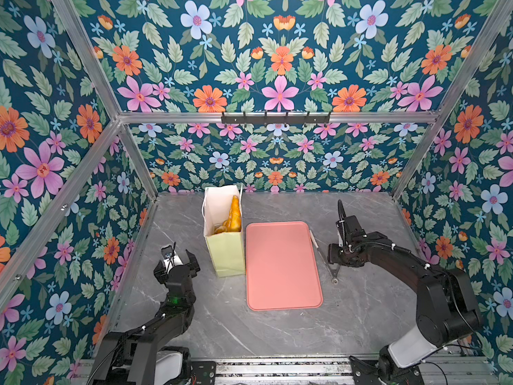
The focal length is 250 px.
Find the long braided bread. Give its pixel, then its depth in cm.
(233, 223), 89.2 cm
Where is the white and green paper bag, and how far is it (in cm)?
(226, 250), 83.4 cm
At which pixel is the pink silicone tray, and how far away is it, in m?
(282, 270), 0.972 m
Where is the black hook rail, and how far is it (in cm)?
(244, 120), 93.7 cm
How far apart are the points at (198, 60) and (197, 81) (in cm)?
6.6
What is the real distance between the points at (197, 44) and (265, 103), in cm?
28.3
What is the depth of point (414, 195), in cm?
113.3
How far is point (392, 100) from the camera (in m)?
0.91
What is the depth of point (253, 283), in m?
0.94
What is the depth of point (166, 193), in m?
1.27
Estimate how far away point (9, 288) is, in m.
0.54
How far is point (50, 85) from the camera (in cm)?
68.0
